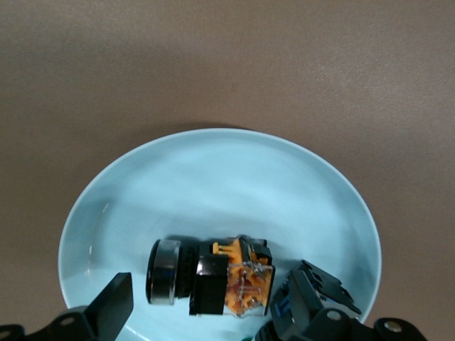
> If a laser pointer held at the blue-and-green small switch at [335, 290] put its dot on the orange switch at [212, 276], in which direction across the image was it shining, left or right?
left
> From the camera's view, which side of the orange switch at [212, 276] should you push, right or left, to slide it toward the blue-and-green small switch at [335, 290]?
left
